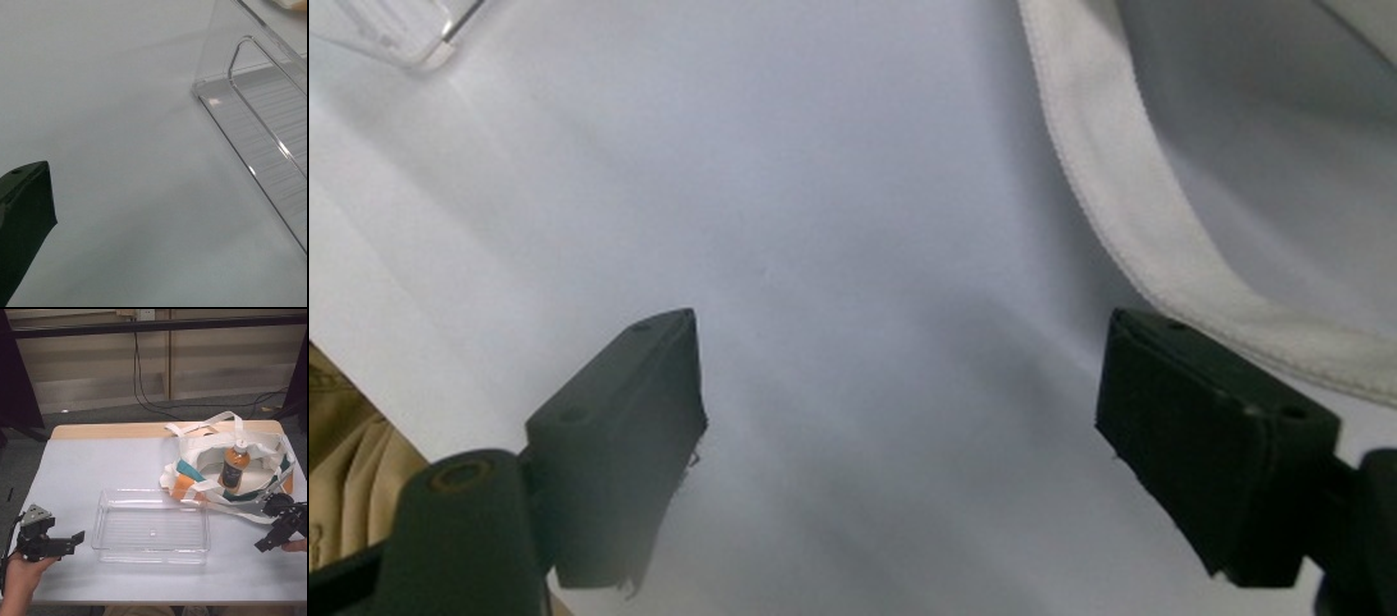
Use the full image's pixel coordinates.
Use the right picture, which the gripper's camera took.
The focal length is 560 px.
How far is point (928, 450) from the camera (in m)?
0.147
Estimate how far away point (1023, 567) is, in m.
0.147
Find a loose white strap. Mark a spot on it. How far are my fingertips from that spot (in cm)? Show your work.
Where the fingertips would meet: at (897, 339), depth ≈ 11.2 cm
Loose white strap: at (1131, 192), depth ≈ 11.9 cm
Ahead = object depth − fingertip depth = 11.9 − 11.2 = 0.7 cm
Right of the fingertips ≈ 5.1 cm
Down from the fingertips ≈ -3.1 cm
Total distance = √(ahead² + right² + down²) = √(0.7² + 5.1² + (-3.1)²) = 6.0 cm
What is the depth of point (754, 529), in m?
0.154
